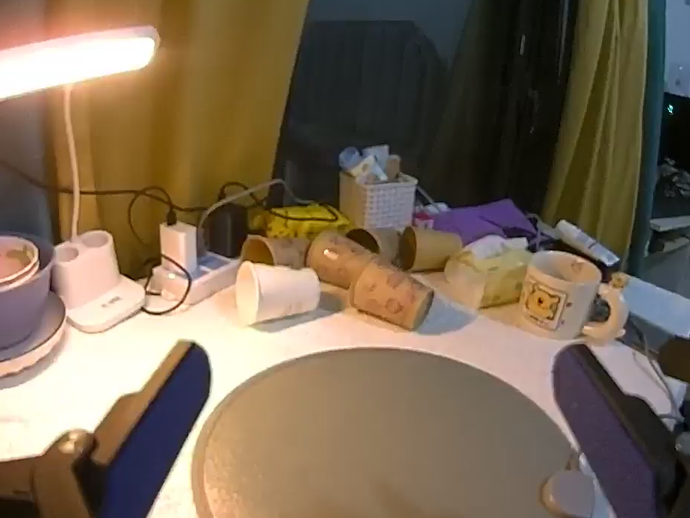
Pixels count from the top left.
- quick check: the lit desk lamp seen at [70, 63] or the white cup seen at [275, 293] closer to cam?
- The lit desk lamp.
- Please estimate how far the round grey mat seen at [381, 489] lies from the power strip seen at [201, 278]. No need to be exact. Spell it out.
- Thirty-five centimetres.
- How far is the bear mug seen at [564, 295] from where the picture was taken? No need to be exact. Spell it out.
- Fifty-one centimetres.
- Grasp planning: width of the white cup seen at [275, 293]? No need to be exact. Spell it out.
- Six centimetres.
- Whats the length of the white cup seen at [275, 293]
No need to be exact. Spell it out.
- Ten centimetres.
